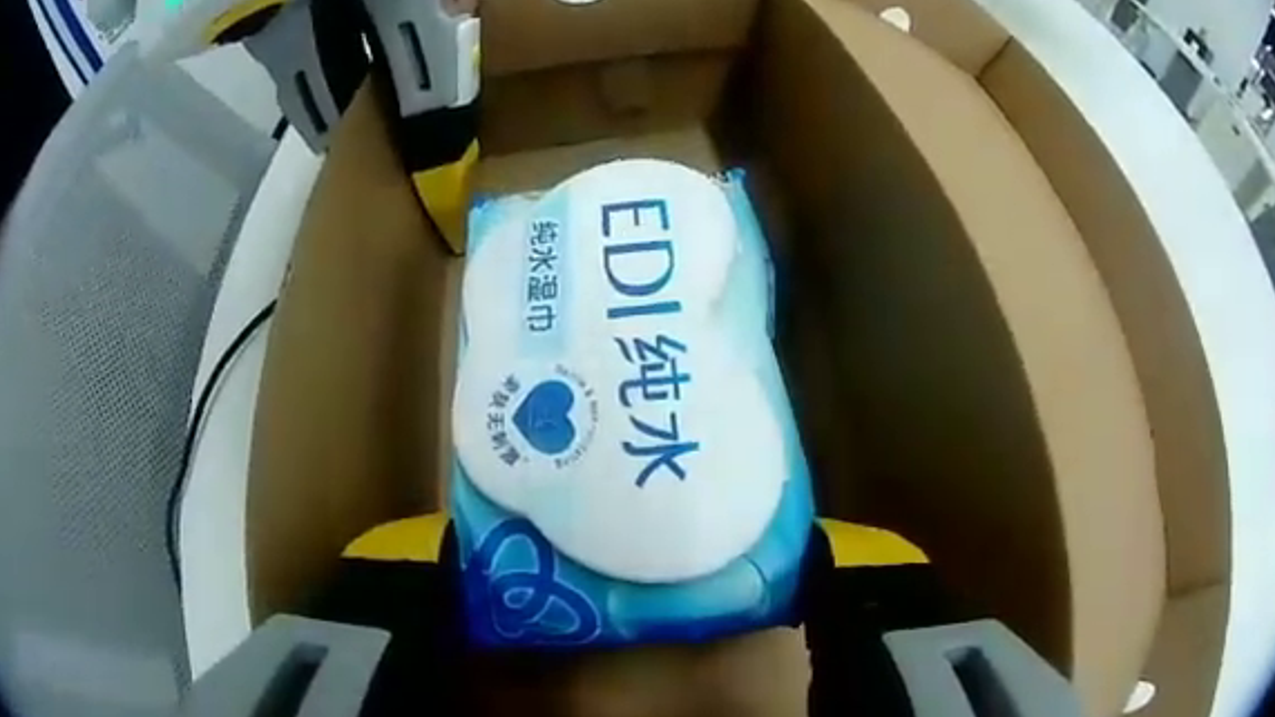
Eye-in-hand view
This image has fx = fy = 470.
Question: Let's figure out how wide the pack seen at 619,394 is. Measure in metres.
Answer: Close to 0.075 m.

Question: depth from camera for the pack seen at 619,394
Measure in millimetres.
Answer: Its depth is about 98 mm.

